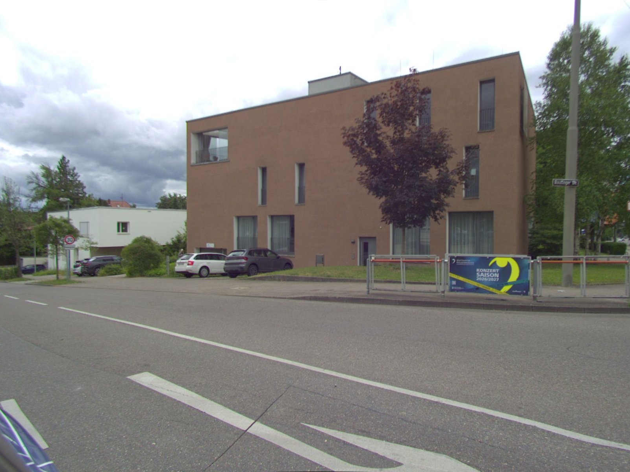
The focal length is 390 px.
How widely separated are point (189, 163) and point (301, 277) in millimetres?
18421

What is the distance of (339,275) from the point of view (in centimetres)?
1480

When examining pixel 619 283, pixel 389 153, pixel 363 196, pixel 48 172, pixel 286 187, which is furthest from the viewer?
pixel 48 172

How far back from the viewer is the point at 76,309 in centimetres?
1053

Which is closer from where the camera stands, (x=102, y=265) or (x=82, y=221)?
(x=102, y=265)

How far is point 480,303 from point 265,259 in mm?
13836

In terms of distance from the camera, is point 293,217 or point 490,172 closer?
point 490,172

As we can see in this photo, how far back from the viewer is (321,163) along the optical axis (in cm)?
2404

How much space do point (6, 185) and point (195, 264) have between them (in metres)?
24.4

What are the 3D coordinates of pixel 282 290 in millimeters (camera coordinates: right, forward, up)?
(-1069, 13172, -1755)

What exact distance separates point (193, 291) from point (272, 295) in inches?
160

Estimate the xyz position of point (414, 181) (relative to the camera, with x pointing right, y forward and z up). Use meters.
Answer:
(3.72, 14.60, 1.97)

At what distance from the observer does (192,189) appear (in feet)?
99.5

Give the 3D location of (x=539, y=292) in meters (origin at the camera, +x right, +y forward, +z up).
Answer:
(5.18, 8.95, -1.27)

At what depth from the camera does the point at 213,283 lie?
1729 cm

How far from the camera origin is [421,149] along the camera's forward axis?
47.4 ft

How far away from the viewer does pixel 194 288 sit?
52.1 feet

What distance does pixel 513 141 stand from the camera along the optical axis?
718 inches

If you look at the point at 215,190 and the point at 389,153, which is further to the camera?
the point at 215,190

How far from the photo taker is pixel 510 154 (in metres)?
18.3

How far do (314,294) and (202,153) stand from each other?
2265 cm

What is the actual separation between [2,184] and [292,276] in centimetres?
3246

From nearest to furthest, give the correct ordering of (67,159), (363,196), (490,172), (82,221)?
(490,172) < (363,196) < (82,221) < (67,159)
